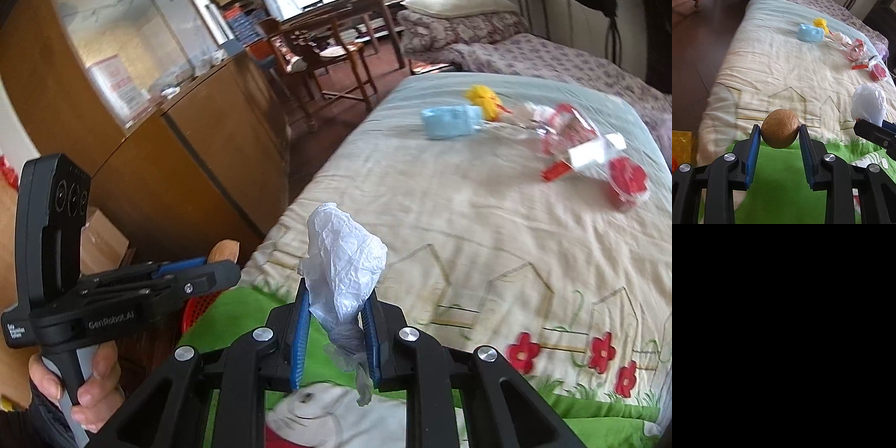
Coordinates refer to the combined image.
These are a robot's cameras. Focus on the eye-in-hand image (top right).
Taking depth into account, what's the distance between the brown crumpled paper ball near <780, 128> and the light blue wrapper near <810, 32> (millimeters)? Roughly is fine. -> about 276 millimetres
Taking depth into account, what's the distance between the bed near <779, 76> and the yellow paper bag near <676, 142> (millimeters)? Roughly is fine. -> about 446 millimetres
From this photo, how wide is the brown crumpled paper ball near <780, 128> (millimeters)? Roughly is fine. -> about 29 millimetres
